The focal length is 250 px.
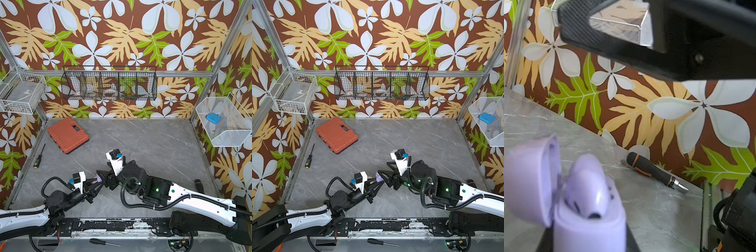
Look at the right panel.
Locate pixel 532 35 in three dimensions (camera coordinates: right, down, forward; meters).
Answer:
(-0.358, -0.310, 0.829)

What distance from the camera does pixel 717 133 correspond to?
0.710 metres

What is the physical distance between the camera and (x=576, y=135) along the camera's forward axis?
69.5cm

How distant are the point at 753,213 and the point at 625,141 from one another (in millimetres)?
448

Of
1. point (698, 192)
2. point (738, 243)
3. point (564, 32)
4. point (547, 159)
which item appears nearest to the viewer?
point (547, 159)

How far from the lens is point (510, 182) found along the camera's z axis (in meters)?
0.070

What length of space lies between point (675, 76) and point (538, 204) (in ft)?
0.338

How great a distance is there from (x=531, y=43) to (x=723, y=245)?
78.5 cm

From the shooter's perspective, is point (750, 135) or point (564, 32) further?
point (750, 135)

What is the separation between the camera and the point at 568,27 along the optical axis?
104 mm

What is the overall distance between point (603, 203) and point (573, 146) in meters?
0.578

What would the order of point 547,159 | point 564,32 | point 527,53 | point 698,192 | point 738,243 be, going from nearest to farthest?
point 547,159
point 564,32
point 738,243
point 698,192
point 527,53

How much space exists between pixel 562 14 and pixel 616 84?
26.34 inches

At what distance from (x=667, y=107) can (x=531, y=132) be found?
381 millimetres

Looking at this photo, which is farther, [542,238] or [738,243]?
[738,243]

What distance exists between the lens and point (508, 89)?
2.663ft

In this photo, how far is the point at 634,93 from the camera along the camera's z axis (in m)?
0.755

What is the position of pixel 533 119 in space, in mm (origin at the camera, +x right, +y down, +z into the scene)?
(-282, -17, 678)

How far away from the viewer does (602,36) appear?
11.5 cm

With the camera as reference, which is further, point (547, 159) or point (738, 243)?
point (738, 243)

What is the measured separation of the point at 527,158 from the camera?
72 millimetres

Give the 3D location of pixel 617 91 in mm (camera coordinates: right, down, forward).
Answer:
(-44, -101, 770)

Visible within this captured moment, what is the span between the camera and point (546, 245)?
80 mm
